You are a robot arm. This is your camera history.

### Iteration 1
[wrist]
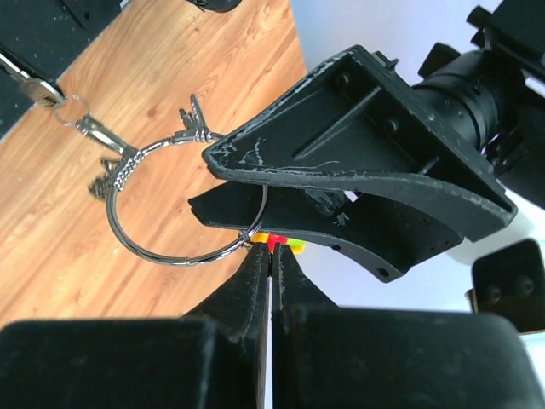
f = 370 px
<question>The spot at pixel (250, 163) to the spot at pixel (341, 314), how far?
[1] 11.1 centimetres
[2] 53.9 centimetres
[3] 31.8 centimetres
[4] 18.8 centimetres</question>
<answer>1</answer>
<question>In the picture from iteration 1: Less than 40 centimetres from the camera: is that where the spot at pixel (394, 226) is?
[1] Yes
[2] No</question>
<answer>1</answer>
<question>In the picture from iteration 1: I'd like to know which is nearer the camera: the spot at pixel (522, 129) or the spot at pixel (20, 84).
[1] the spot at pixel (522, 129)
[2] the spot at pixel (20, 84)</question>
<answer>1</answer>

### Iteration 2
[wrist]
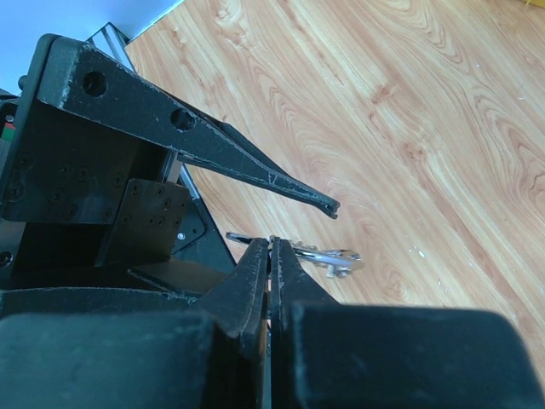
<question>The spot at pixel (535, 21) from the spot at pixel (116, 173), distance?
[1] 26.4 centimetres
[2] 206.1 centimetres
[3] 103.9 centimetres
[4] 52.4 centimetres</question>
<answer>4</answer>
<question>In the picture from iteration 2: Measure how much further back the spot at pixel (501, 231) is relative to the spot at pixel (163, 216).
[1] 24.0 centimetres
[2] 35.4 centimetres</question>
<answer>1</answer>
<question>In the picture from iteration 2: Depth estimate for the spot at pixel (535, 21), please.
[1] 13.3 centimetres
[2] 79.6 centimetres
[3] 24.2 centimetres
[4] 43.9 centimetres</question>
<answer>4</answer>
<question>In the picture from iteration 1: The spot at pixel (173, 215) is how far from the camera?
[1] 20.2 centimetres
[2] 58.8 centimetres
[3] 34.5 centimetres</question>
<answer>2</answer>
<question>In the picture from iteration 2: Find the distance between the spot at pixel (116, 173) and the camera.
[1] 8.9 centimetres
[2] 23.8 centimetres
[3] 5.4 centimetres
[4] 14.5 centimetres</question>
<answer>4</answer>
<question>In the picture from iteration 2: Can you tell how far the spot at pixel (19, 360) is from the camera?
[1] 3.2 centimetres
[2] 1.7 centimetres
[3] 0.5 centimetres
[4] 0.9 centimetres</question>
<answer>1</answer>
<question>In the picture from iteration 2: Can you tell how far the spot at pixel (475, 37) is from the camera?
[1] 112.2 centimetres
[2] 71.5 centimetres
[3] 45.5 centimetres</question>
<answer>3</answer>
